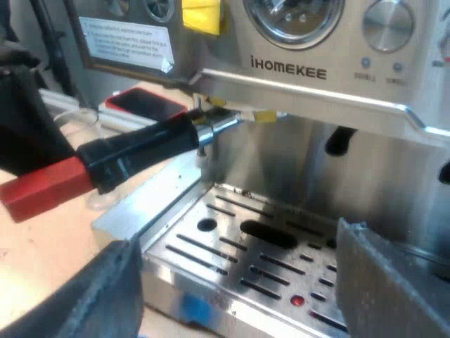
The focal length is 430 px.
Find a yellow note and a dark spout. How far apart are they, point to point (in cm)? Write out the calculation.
Yellow note: at (200, 14), depth ~ 20.9 cm
Dark spout: at (337, 141), depth ~ 26.7 cm
Difference in the image plane ~ 9.9 cm
Depth difference = 26.7 - 20.9 = 5.8 cm
Total distance = sqrt(difference in the image plane**2 + depth difference**2) = sqrt(9.9**2 + 5.8**2) = 11.5 cm
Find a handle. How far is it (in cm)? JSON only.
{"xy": [140, 151], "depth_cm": 27.9}
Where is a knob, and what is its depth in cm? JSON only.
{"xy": [387, 24], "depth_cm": 17.1}
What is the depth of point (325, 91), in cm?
20.0
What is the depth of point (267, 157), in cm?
39.8
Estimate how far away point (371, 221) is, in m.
0.374
